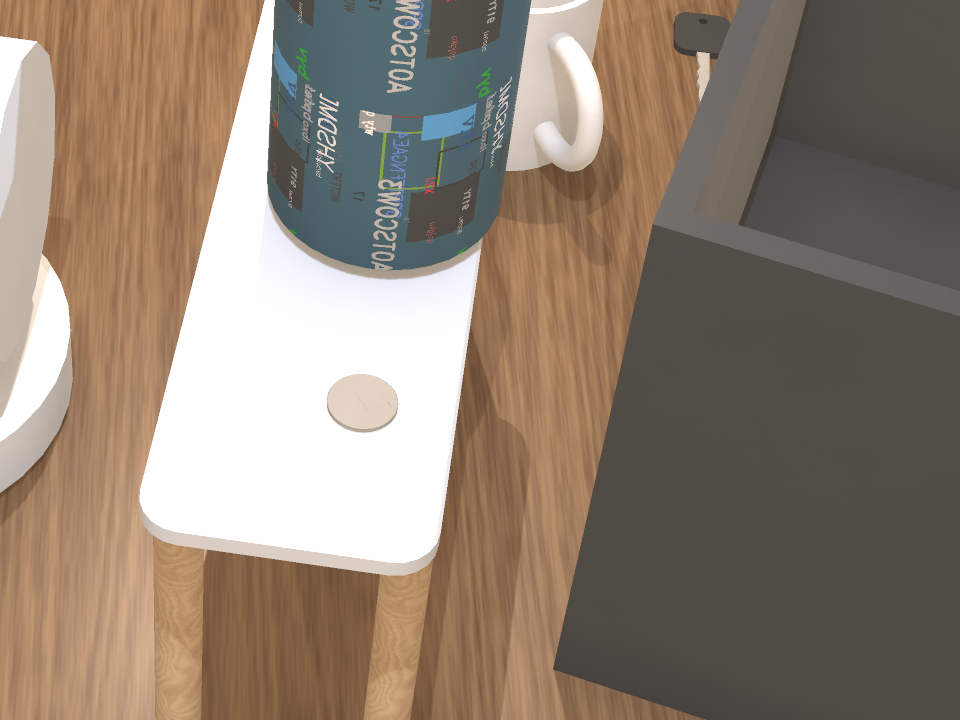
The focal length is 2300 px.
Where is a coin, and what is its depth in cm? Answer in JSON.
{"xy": [362, 403], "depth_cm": 66.0}
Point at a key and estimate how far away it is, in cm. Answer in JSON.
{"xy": [700, 41], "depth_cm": 101.1}
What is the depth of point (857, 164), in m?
0.970
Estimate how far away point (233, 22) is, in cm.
99.4
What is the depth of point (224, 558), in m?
0.809
